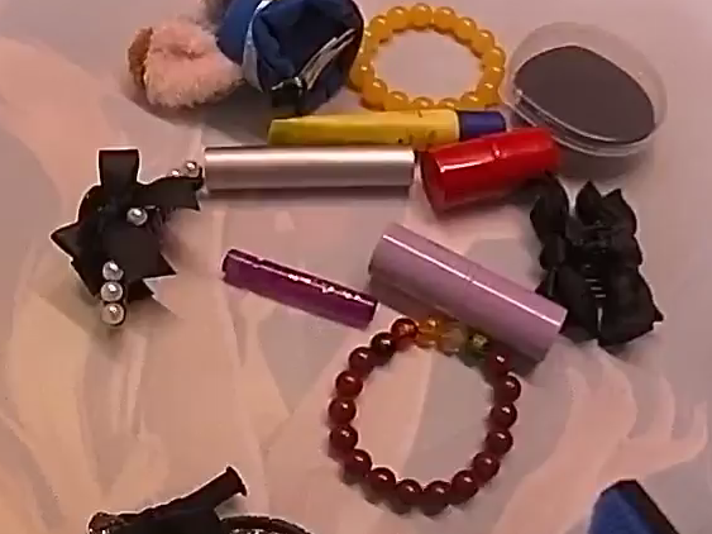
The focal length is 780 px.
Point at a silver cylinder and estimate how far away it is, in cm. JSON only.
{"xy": [229, 166], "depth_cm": 30.7}
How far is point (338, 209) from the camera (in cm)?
31.3
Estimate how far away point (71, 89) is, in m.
0.350
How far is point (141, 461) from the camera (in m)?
0.264
